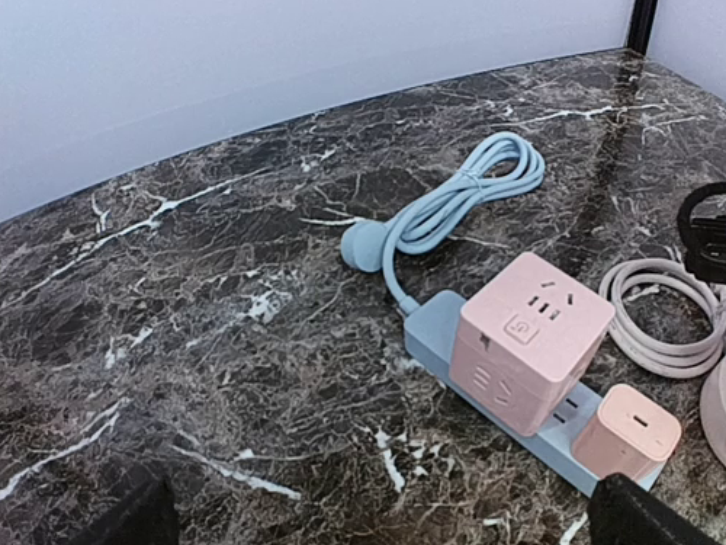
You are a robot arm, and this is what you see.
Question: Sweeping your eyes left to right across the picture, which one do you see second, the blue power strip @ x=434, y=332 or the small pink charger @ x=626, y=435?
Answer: the small pink charger

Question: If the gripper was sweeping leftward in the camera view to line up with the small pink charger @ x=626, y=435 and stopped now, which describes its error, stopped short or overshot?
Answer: overshot

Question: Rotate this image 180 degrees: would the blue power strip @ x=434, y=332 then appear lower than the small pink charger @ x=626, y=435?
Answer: yes

